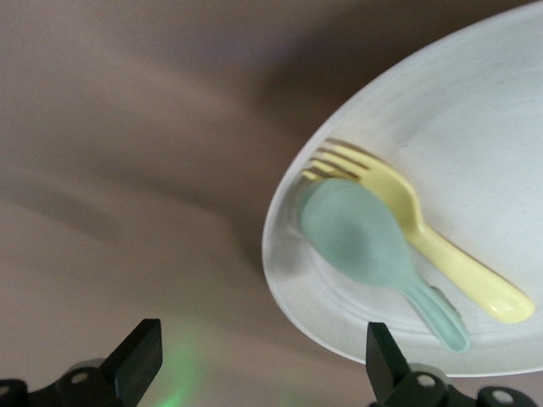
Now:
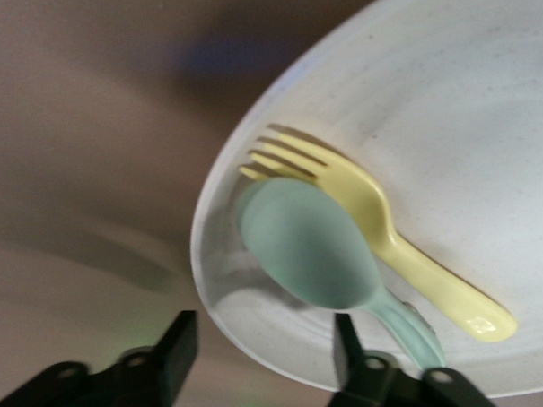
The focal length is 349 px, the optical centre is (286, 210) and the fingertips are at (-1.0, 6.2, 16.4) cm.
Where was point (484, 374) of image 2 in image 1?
[506, 353]
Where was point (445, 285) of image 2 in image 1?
[468, 270]
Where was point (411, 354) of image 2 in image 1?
[439, 335]
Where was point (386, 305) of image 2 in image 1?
[416, 288]
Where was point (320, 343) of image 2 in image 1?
[358, 324]
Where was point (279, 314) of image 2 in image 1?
[325, 294]
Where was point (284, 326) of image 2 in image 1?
[329, 306]
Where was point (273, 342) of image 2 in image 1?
[319, 319]
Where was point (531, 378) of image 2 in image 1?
out of view
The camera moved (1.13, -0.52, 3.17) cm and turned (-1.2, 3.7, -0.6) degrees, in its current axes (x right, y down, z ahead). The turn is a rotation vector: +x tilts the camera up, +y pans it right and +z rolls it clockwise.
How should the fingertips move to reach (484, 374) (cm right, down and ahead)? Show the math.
In image 1: (506, 353)
Lens distortion: small
Corrected for the turn = (506, 353) rotated by (1.2, -3.7, 0.6) degrees = (473, 342)
Shift in y = 342 − 374 = -32 px
Pixels from centre = 342 − 210 = 132 px
Depth = (focal length × move down − pixels from centre × move ahead) ÷ shift = (349 × (-0.52) − 132 × 3.17) ÷ (-32) = (-181.48 − 418.44) ÷ (-32) = -599.92 ÷ (-32) = 18.7 cm
Right of the camera = (x − centre x) × depth ÷ focal length = (484 − 286) × 18.7 ÷ 349 = 10.6 cm
Down from the camera = (y − centre y) × depth ÷ focal length = (374 − 210) × 18.7 ÷ 349 = 8.8 cm
Offset = (right, down, depth) − fingertips = (10.6, 8.8, 18.7) − (-1.0, 6.2, 16.4) = (11.6, 2.6, 2.3) cm
Would closing now pinch that exact spot? no
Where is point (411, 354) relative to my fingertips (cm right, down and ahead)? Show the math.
In image 1: (439, 335)
Lens distortion: small
Corrected for the turn = (439, 335) rotated by (1.2, -3.7, 0.6) degrees = (411, 325)
Shift in y = 325 − 354 = -29 px
Pixels from centre = 325 − 210 = 115 px
Depth = (focal length × move down − pixels from centre × move ahead) ÷ shift = (349 × (-0.52) − 115 × 3.17) ÷ (-29) = (-181.48 − 364.55) ÷ (-29) = -546.03 ÷ (-29) = 18.8 cm
Right of the camera ≈ 6.8 cm
Down from the camera ≈ 7.9 cm
Offset = (right, down, depth) − fingertips = (6.8, 7.9, 18.8) − (-1.0, 6.2, 16.4) = (7.8, 1.7, 2.4) cm
Would closing now pinch that exact spot? no
